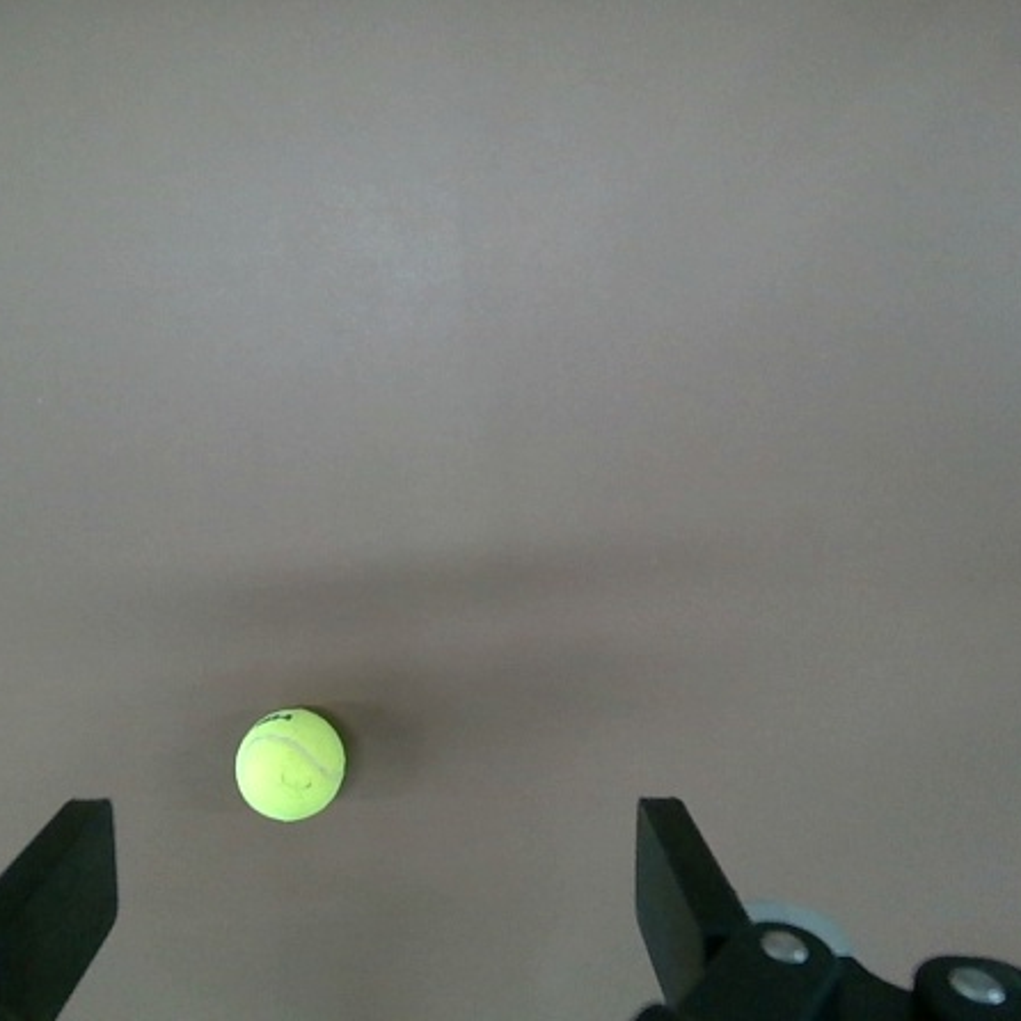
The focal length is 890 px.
<question>Set the gripper width for the tennis ball at (294,756): how wide is it?
(A) 7 centimeters (B) 16 centimeters (C) 11 centimeters</question>
<answer>(A)</answer>
<question>Range to the tennis ball at (294,756)?
(A) 30 centimeters (B) 56 centimeters (C) 105 centimeters (D) 196 centimeters</question>
<answer>(B)</answer>
